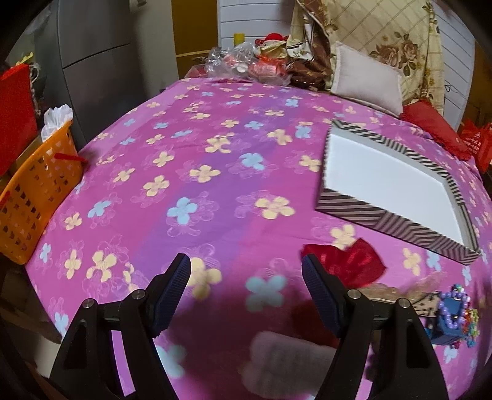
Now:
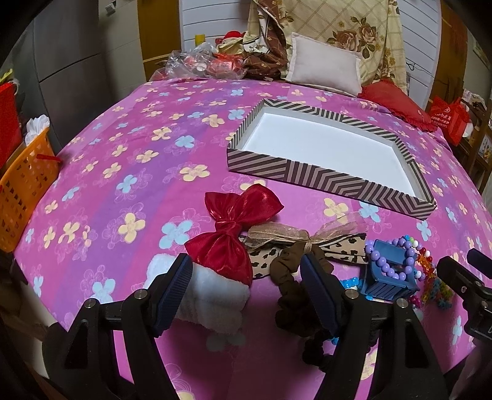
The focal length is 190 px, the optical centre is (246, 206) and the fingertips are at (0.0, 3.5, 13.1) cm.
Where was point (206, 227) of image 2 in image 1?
[303, 285]
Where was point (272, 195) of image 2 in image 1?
[375, 254]
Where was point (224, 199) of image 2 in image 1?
[326, 254]
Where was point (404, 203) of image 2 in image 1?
[459, 253]
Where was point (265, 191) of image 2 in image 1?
[369, 249]
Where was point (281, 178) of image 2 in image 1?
[370, 226]
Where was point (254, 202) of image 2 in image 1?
[360, 262]
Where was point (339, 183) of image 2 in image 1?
[418, 235]
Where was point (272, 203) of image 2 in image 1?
[377, 264]
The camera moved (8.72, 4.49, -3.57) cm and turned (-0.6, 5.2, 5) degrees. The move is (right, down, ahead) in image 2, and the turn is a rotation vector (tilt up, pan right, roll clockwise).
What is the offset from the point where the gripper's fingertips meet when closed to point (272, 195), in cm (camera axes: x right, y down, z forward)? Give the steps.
In image 1: (375, 254)
Lens distortion: too large to triangulate
Estimated depth ≈ 19.6 cm
Right of the camera = (x − centre x) × depth / focal length = (272 − 246) × 19.6 / 190 = 2.7 cm
Down from the camera = (y − centre y) × depth / focal length = (195 − 206) × 19.6 / 190 = -1.1 cm
From the fingertips = (right, down, depth) − fingertips = (2.7, -1.1, 19.6) − (0.0, 3.5, 13.1) = (2.7, -4.6, 6.5) cm
If I closed now, would that point be between the fingertips? no
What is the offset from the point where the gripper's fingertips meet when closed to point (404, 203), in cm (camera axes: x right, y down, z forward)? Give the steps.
In image 1: (459, 253)
Lens distortion: too large to triangulate
Estimated depth ≈ 19.8 cm
Right of the camera ≈ 22.2 cm
Down from the camera ≈ -0.4 cm
From the fingertips = (right, down, depth) − fingertips = (22.2, -0.4, 19.8) − (0.0, 3.5, 13.1) = (22.2, -3.9, 6.7) cm
If I closed now, would that point be between the fingertips? no
